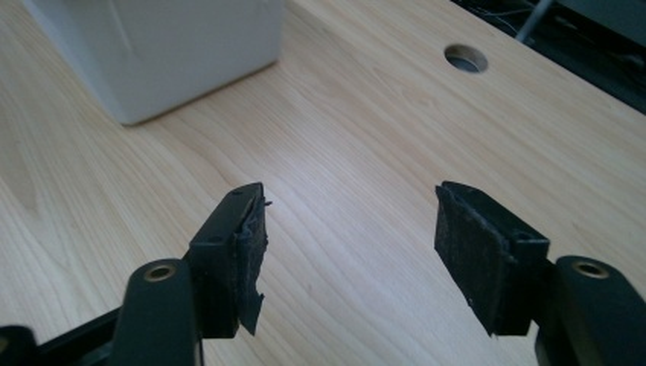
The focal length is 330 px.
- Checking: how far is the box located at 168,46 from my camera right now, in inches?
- 8.8 inches.
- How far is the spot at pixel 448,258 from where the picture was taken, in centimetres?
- 9.2 centimetres.
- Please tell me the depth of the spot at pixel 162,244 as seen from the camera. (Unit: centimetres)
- 21.1 centimetres.
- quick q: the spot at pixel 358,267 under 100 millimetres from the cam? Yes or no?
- No.
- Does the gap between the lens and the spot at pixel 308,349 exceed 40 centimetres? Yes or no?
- No.
